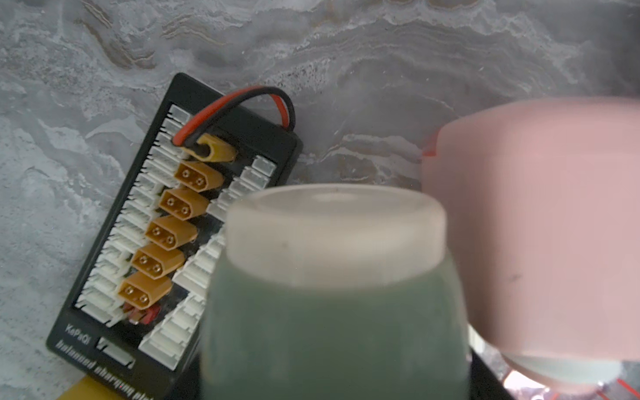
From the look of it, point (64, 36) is 0.161 m from the camera.
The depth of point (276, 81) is 0.151 m.
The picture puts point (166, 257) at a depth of 0.141 m.
